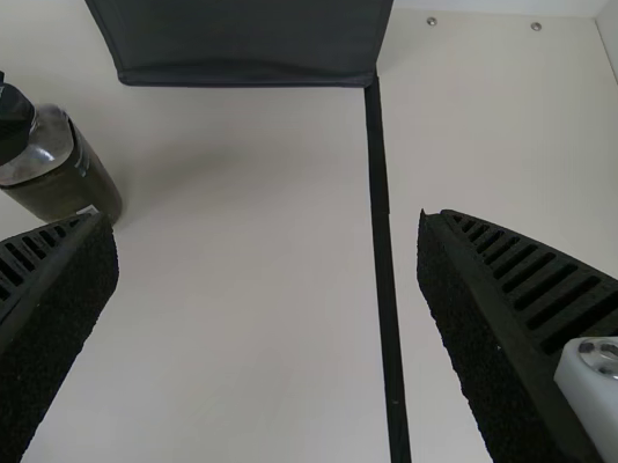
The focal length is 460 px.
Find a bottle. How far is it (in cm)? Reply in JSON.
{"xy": [67, 175], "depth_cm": 32.7}
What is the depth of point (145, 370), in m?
0.397
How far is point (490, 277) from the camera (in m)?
0.087
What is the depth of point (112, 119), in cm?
50.5
